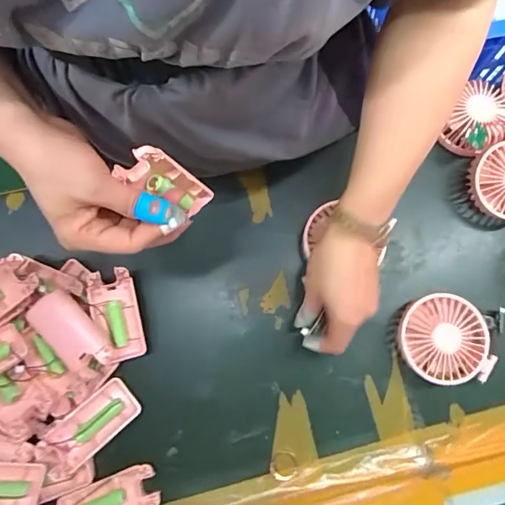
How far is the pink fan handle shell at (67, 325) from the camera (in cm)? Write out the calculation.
Endpoints: (45, 294), (106, 364)
Actual span ~ 9.4 cm
Span in pixels = sqrt((106 - 45)**2 + (364 - 294)**2) = 93 px
Focal length ~ 420 px
Distance = focal length * actual span / span in pixels = 420 * 9.4 / 93 = 42.5 cm
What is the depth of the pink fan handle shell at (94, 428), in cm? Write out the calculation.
Endpoints: (36, 461), (127, 386)
Actual span ~ 12.0 cm
Span in pixels = sqrt((127 - 36)**2 + (461 - 386)**2) = 118 px
Distance = focal length * actual span / span in pixels = 420 * 12.0 / 118 = 42.7 cm
